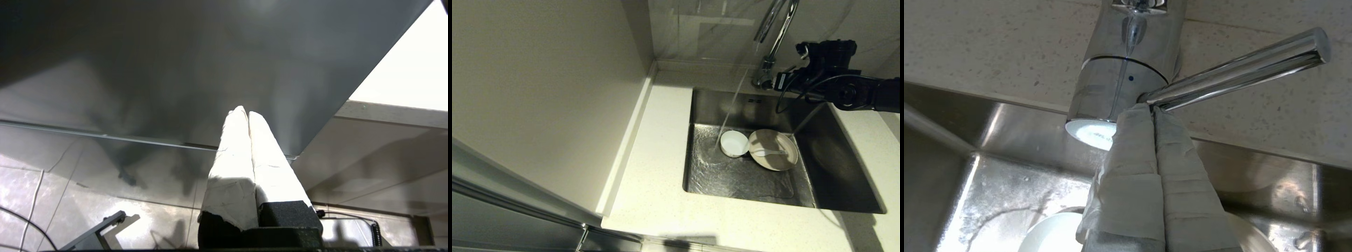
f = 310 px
Nearer to camera: the point at <998, 216>, or the point at <1193, 57>? point at <1193, 57>
What's the camera depth reading for the point at <992, 232> in centimetres? Just the number. 34.3
Determine the distance from the point at <1083, 20> to the point at <914, 158>. (in centimetres) Just the number. 21.8
Give me the range from the camera to the point at <939, 160>. (in centimetres) Just the number. 31.9
What's the depth of the point at <1041, 226> in this frame in centimetres? Just the number. 33.3
Can you measure the point at <1193, 57> to the point at <939, 160> in centimetres? Just the number. 27.9
